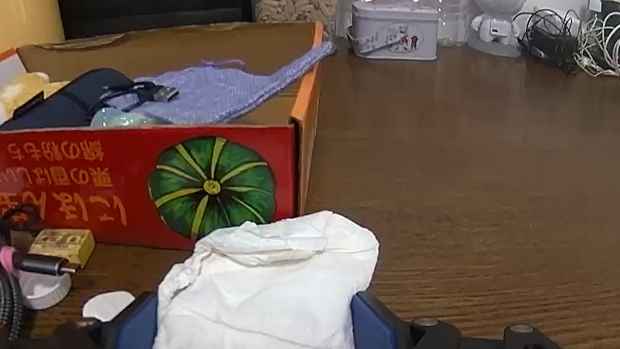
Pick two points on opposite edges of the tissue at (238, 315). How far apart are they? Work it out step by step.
True span ≈ 6.0 cm
Opposite edges: (157, 297), (354, 342)
Span in pixels = √((354 - 157)² + (342 - 297)²) = 202 px
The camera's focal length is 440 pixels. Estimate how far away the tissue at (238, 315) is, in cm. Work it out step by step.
Distance = focal length × true span / span in pixels = 440 × 6.0 / 202 = 13.1 cm
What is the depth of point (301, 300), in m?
0.124
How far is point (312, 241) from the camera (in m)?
0.148
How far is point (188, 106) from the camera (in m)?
0.235
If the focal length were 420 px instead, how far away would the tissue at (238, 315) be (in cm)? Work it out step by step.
Distance = focal length × true span / span in pixels = 420 × 6.0 / 202 = 12.5 cm
